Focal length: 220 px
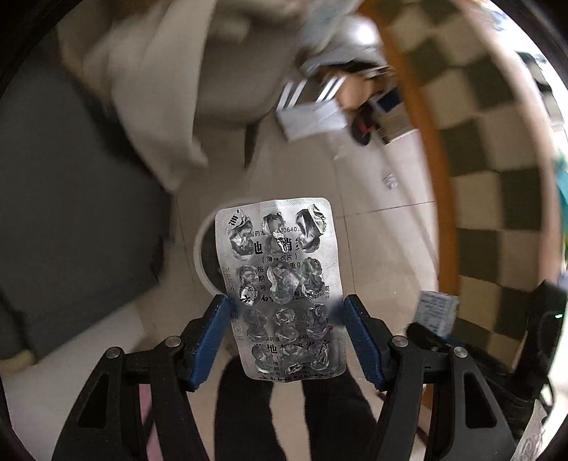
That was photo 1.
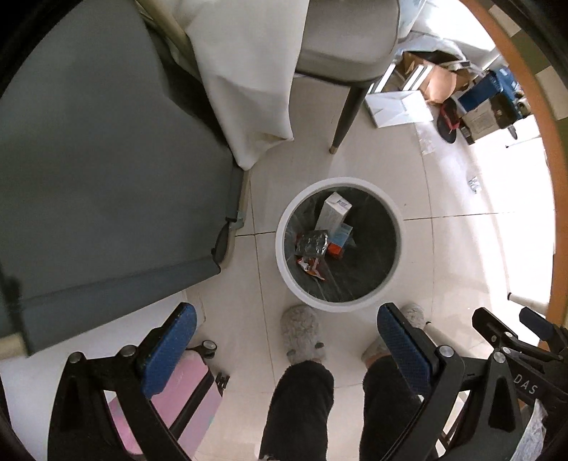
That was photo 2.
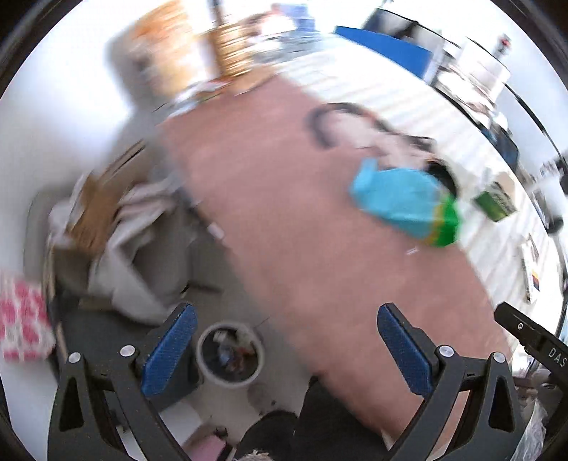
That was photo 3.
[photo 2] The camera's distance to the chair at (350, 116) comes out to 39.8 centimetres.
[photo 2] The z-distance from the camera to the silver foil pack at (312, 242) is 50.3 centimetres.
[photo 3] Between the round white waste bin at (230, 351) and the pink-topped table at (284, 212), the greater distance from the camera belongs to the round white waste bin.
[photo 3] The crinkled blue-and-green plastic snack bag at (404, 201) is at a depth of 29.0 centimetres.
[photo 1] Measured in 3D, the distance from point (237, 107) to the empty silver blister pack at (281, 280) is 34.5 centimetres.
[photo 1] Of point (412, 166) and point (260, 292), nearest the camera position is point (260, 292).
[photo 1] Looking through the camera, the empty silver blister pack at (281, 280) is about 10.7 centimetres away.
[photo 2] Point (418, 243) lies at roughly 62.8 centimetres from the camera.
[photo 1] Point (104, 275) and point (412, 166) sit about 121.0 centimetres from each other.
